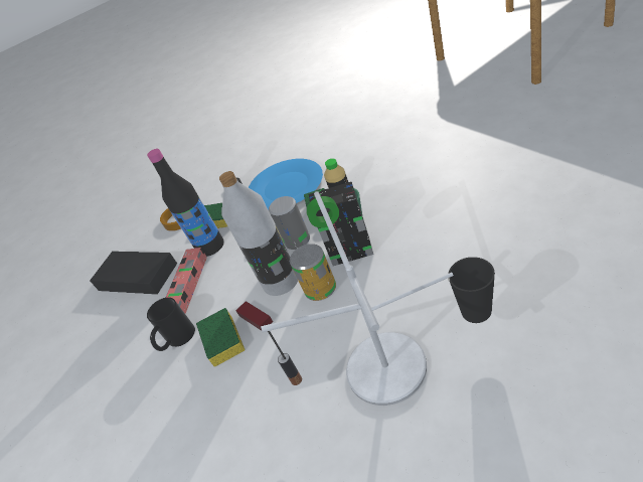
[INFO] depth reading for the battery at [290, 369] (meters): 0.90
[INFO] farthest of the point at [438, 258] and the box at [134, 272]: box at [134, 272]
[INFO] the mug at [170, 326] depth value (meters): 1.14
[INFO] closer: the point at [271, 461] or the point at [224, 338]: point at [271, 461]
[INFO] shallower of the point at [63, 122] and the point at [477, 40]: point at [477, 40]
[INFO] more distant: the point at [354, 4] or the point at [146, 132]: point at [354, 4]
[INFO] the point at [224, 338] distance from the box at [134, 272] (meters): 0.38
